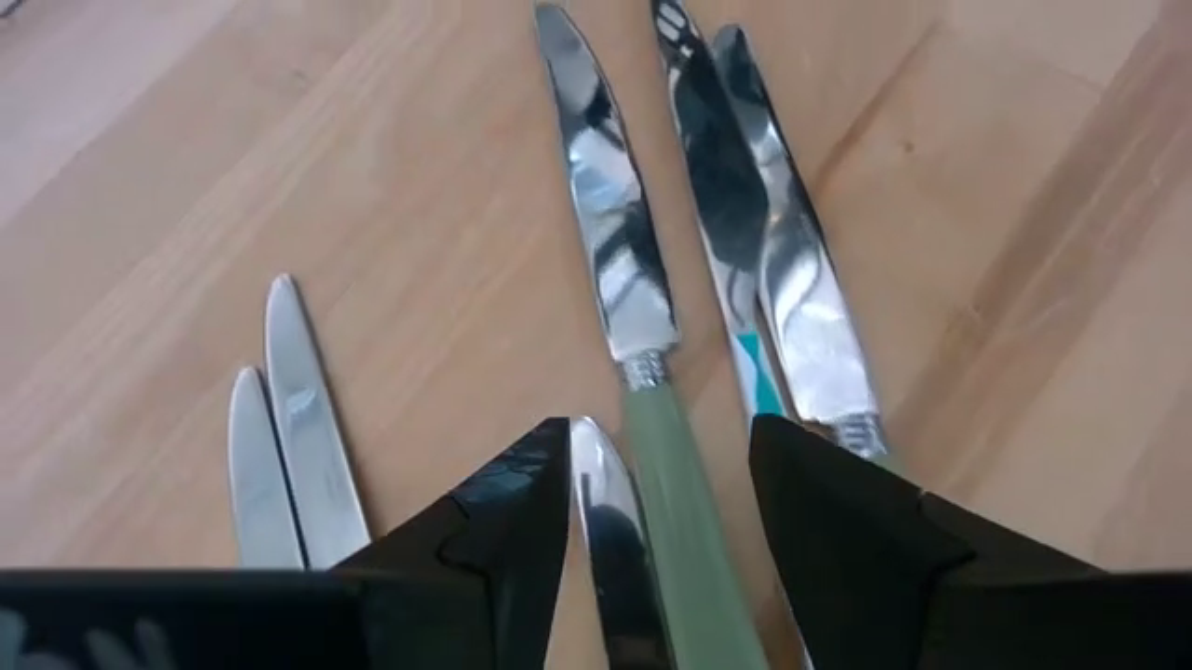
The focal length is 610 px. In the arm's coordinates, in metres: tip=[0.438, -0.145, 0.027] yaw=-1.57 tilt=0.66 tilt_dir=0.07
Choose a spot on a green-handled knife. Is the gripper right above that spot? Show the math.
Green-handled knife: pixel (688, 542)
Where the gripper would land: (652, 460)
Gap right in the image ≈ 0.007 m
Gap up in the image ≈ -0.017 m
Image right, in the arm's axes = (cos(yaw), sin(yaw)) = (cos(-1.57), sin(-1.57)) = (0.001, -1.000)
Image up, in the arm's axes = (-sin(yaw), cos(yaw)) = (1.000, 0.001)
Move = gap right × image right + gap up × image up = 0.007 × (0.001, -1.000) + (-0.017) × (1.000, 0.001) = (-0.017, -0.007) m
Goal = tip + move = (0.438, -0.145) + (-0.017, -0.007) = (0.421, -0.152) m
Distance to move = √((-0.017)² + (-0.007)²) = 0.018 m
Lined up (within 0.02 m)? 0.018 < 0.02, so yes
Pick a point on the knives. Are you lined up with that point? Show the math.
Knives: pixel (606, 207)
Where the gripper would land: (652, 460)
Gap right in the image ≈ -0.010 m
Gap up in the image ≈ 0.066 m
Image right, in the arm's axes = (cos(yaw), sin(yaw)) = (cos(-1.57), sin(-1.57)) = (0.001, -1.000)
Image up, in the arm's axes = (-sin(yaw), cos(yaw)) = (1.000, 0.001)
Move = gap right × image right + gap up × image up = -0.010 × (0.001, -1.000) + 0.066 × (1.000, 0.001) = (0.066, 0.010) m
Goal = tip + move = (0.438, -0.145) + (0.066, 0.010) = (0.504, -0.135) m
Distance to move = √(0.066² + 0.010²) = 0.067 m
Lined up (within 0.02 m)? 0.067 ≥ 0.02, so no
